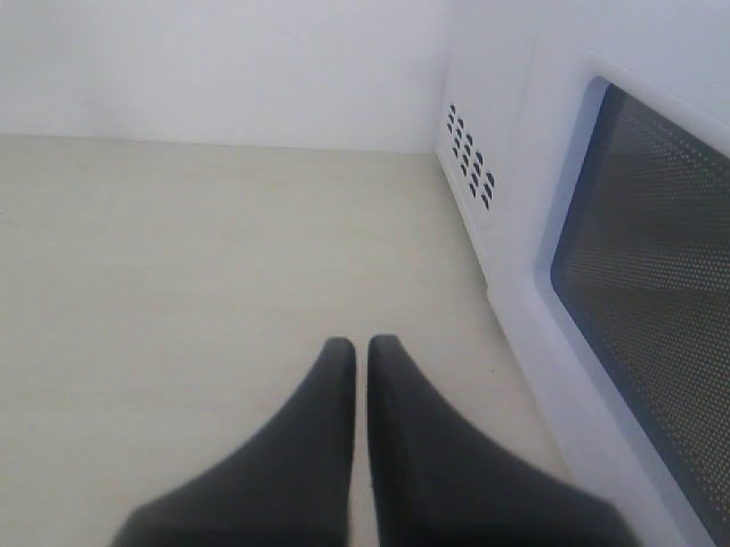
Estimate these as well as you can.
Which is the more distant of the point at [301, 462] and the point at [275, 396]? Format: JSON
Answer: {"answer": "point at [275, 396]"}
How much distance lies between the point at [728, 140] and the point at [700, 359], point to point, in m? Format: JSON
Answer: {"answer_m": 0.08}
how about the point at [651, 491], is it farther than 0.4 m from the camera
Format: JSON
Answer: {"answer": false}
